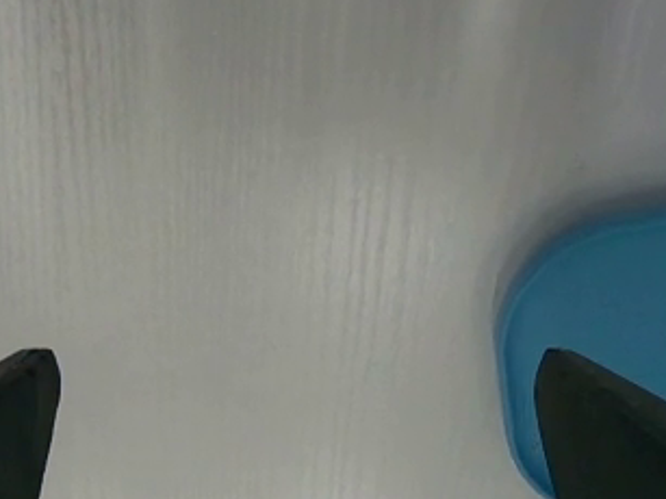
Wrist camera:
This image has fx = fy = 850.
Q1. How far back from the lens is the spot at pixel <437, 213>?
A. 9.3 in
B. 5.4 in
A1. A

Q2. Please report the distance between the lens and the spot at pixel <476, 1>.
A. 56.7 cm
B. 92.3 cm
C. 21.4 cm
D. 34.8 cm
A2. C

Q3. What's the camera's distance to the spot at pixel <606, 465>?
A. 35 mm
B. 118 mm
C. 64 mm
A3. B

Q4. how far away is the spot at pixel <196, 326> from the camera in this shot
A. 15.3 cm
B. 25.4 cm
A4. B

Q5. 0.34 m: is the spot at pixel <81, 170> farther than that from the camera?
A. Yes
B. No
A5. B

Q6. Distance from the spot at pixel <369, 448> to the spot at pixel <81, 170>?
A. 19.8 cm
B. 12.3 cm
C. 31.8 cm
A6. B

